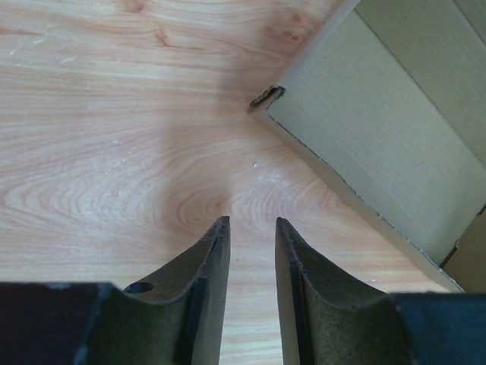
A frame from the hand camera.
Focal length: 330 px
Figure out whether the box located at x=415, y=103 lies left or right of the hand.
right

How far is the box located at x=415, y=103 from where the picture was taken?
216 millimeters

